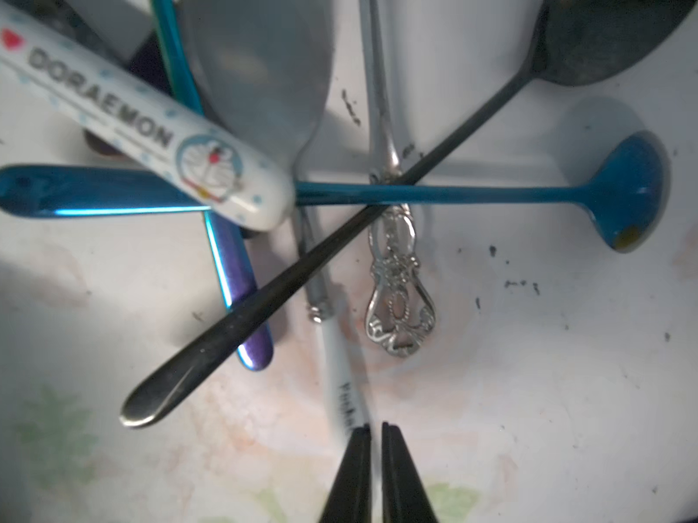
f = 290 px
Question: Roughly how far is the spot at x=186, y=490 from the spot at x=311, y=332 in the actual scene?
(a) 7 cm
(b) 4 cm
(c) 13 cm
(d) 2 cm
Answer: a

Question: I want to know how far the spot at x=85, y=304 is from the camera.
(a) 9 cm
(b) 5 cm
Answer: a

Question: Compare the spot at x=691, y=419 with the spot at x=311, y=332: which one is closer to the camera?
(a) the spot at x=311, y=332
(b) the spot at x=691, y=419
Answer: a

Question: Give the 3D distance separating the spot at x=340, y=268 and the spot at x=114, y=160.
(a) 15 cm
(b) 7 cm
(c) 23 cm
(d) 10 cm
Answer: b

Question: Report the point-to-point distance between the spot at x=423, y=33 and the spot at x=85, y=304.
(a) 27 cm
(b) 13 cm
Answer: b

Question: Estimate the camera's range to the spot at x=340, y=268.
(a) 21 cm
(b) 44 cm
(c) 10 cm
(d) 5 cm
Answer: c

Question: From the camera, how far is the spot at x=423, y=33?
(a) 16 cm
(b) 9 cm
(c) 29 cm
(d) 53 cm
Answer: b

Question: Can you tell how far the spot at x=186, y=490 is from the camera?
(a) 11 cm
(b) 5 cm
Answer: a

